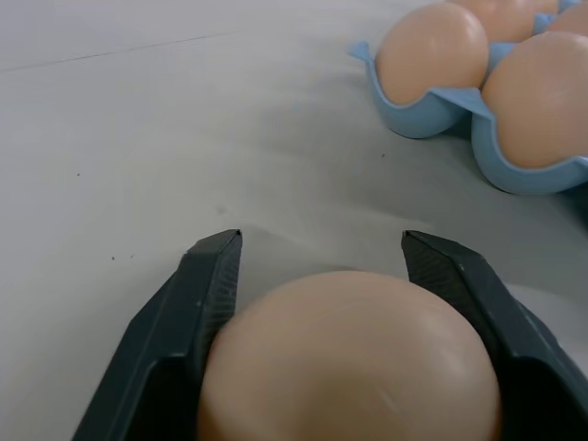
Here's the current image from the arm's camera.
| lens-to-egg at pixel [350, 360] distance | 2.3 inches. |
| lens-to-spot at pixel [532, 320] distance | 2.5 inches. |
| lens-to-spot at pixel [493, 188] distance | 5.4 inches. |
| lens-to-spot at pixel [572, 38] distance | 4.2 inches. |
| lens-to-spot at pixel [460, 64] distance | 4.7 inches. |
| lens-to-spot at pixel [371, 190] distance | 5.1 inches. |
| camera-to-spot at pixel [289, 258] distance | 4.3 inches. |
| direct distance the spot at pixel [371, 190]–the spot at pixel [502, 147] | 1.7 inches. |
